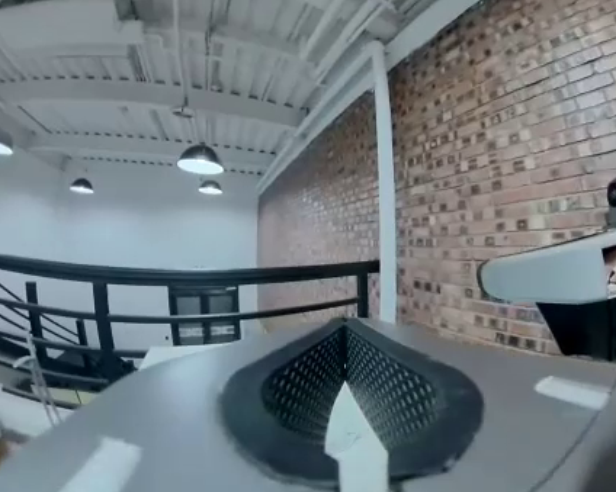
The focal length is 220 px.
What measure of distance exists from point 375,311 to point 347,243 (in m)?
0.63

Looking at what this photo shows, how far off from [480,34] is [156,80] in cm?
335.3

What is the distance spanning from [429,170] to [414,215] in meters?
0.28

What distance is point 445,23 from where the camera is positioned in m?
0.74

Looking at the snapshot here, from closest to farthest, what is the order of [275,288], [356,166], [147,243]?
[356,166] → [275,288] → [147,243]

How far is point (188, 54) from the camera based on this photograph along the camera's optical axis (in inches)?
67.48

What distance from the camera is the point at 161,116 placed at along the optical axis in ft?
9.80

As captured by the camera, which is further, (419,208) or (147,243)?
(147,243)

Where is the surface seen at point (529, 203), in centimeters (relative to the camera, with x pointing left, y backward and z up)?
(-85.3, -58.5, 13.6)

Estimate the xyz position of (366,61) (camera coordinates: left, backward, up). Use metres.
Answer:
(-0.414, -1.296, 1.423)

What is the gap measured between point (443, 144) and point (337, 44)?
118.4 cm

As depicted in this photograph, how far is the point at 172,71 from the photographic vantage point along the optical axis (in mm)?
1957

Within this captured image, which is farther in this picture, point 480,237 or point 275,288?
point 275,288

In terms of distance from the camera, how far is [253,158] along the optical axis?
4646 millimetres

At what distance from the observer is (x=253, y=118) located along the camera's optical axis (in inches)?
102.96

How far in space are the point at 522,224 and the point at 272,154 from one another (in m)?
4.88

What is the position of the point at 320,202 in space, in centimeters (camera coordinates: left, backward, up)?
(-13.1, -239.4, 48.2)

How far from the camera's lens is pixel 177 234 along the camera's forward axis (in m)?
5.41

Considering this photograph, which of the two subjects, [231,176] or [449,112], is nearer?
[449,112]

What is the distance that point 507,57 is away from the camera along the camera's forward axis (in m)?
0.51

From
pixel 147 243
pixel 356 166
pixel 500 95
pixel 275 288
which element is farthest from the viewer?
pixel 147 243

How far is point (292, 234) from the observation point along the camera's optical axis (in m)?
3.31

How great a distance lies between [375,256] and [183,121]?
12.361 ft
